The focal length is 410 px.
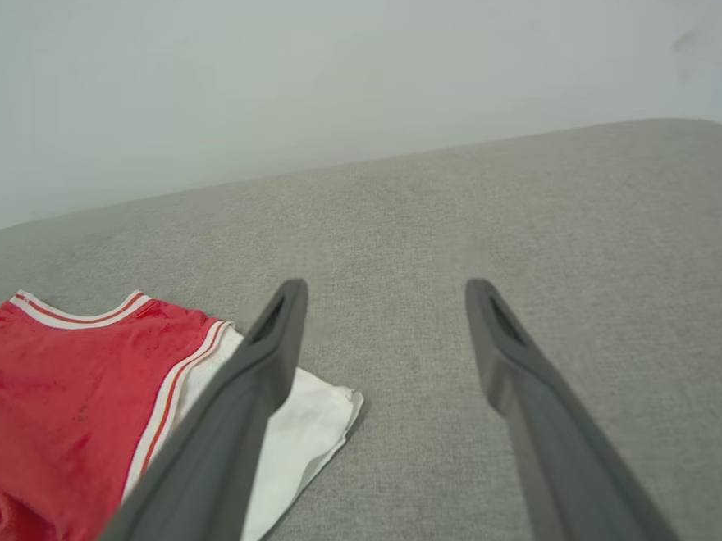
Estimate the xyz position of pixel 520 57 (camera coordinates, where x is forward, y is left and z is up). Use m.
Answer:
(0.530, -0.218, 0.292)

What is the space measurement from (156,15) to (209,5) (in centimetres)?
7.6

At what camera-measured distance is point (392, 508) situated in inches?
7.55

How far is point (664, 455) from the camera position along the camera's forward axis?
17.7 cm

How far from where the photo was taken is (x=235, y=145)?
0.642 m

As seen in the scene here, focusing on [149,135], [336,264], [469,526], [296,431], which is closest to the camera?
[469,526]

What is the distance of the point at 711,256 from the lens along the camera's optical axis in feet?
0.833

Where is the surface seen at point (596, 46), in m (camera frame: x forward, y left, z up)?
(0.512, -0.318, 0.303)

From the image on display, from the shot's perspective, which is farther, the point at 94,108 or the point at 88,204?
the point at 88,204

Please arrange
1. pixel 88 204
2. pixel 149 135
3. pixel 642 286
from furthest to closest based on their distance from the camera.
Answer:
pixel 88 204 > pixel 149 135 > pixel 642 286

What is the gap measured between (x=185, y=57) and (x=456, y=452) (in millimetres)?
607

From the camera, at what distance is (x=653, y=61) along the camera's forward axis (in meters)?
0.517

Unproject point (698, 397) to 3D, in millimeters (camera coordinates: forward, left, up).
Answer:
(193, -174, -66)

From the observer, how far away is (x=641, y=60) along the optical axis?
1.700 feet

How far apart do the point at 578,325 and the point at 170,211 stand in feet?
1.424

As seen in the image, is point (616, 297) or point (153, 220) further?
point (153, 220)

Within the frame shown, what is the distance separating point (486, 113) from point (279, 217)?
37.3 centimetres

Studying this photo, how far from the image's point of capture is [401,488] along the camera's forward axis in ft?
0.646

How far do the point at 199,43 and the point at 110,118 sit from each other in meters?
0.200

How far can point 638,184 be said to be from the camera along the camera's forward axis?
32.3cm

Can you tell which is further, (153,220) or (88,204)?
(88,204)

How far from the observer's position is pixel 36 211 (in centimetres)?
75.8

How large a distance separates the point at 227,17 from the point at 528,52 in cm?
40.4
